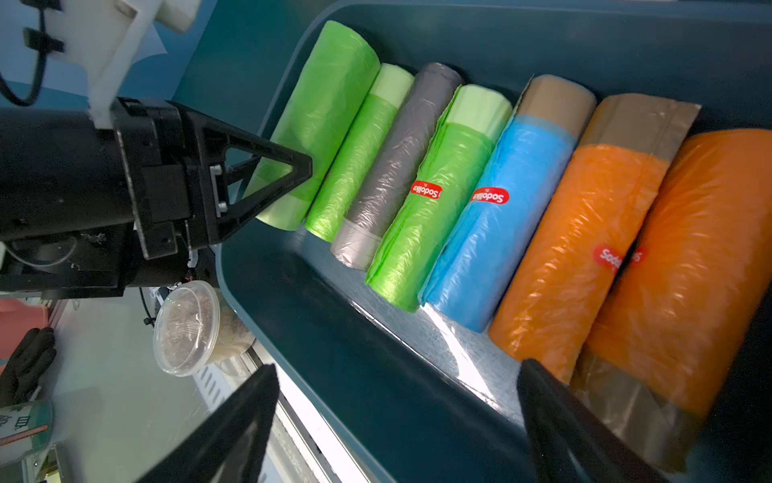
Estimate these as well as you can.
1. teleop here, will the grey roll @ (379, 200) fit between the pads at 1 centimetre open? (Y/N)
N
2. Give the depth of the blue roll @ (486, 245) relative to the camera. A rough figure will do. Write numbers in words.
Sixteen centimetres
